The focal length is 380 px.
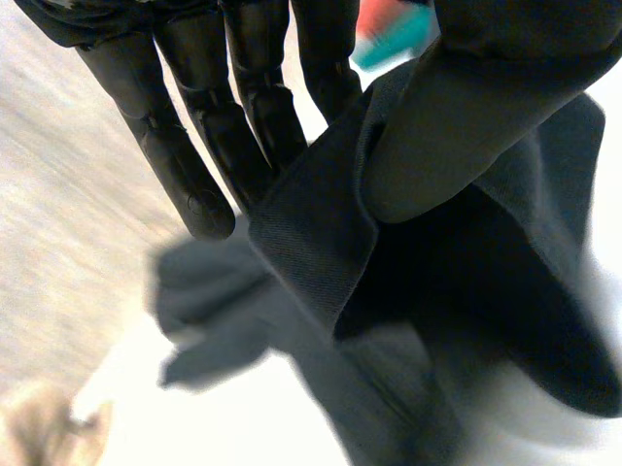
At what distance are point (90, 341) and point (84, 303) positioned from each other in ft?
0.228

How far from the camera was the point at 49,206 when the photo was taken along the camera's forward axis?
643mm

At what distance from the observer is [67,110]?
0.658 meters

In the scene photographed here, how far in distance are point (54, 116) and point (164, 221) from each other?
0.252m

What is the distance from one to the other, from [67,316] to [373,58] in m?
0.708

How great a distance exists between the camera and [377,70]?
0.695m

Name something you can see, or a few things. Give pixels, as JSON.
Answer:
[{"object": "dark cloth", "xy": [321, 262]}]

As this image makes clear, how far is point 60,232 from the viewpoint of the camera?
2.141ft

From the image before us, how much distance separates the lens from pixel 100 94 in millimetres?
685

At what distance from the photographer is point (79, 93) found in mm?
667

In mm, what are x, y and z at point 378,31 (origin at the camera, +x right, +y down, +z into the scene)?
(113, -349, 645)

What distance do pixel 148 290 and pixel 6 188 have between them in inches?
11.08

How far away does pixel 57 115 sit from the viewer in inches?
25.59

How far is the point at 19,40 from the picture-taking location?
62.6cm

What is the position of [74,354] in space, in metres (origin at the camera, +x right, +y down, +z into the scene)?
(-0.417, 0.209, 0.663)
